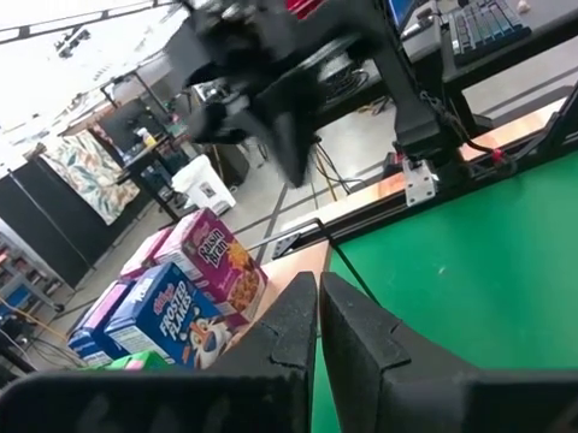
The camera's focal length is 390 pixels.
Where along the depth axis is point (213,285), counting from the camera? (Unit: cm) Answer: About 40.1 cm.
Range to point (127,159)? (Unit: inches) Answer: 163.1 in.
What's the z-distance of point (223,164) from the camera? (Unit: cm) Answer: About 437.3 cm.
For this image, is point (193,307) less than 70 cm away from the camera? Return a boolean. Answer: true
